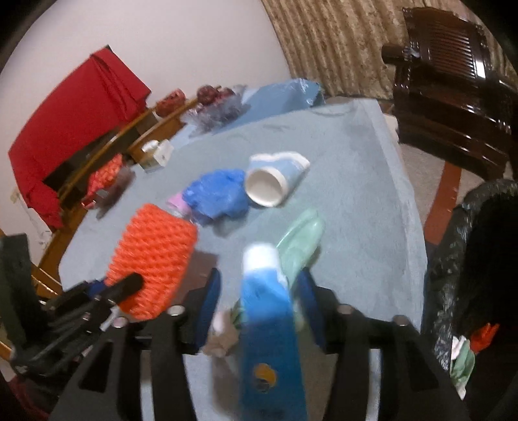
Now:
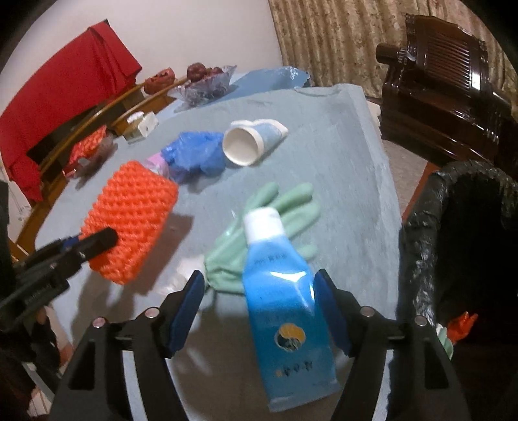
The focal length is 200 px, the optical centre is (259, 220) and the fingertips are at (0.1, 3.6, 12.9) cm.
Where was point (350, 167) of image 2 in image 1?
[376, 204]
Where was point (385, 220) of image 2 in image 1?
[412, 268]
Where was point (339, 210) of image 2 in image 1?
[367, 254]
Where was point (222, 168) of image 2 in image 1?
[246, 209]
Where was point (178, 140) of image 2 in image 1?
[198, 182]
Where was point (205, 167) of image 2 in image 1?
[228, 211]
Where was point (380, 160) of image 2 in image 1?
[407, 197]
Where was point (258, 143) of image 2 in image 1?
[281, 183]
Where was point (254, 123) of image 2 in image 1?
[275, 158]
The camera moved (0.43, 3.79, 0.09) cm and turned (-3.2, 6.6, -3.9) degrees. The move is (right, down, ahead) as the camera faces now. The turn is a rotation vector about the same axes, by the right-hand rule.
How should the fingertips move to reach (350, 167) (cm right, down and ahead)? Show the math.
In image 1: (376, 204)
Lens distortion: too large to triangulate
Estimated depth ≈ 19.3 cm
Right of the camera ≈ 9.8 cm
Down from the camera ≈ -5.7 cm
From the fingertips = (right, down, depth) - fingertips = (9.8, -5.7, 19.3) - (0.1, 3.6, 12.9) = (9.7, -9.3, 6.4) cm
Between the fingers? no
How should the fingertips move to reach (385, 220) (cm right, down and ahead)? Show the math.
In image 1: (412, 268)
Lens distortion: too large to triangulate
Estimated depth ≈ 13.5 cm
Right of the camera ≈ 10.0 cm
Down from the camera ≈ 0.0 cm
From the fingertips = (right, down, depth) - fingertips = (10.0, 0.0, 13.5) - (0.1, 3.6, 12.9) = (9.9, -3.6, 0.6) cm
Between the fingers? no
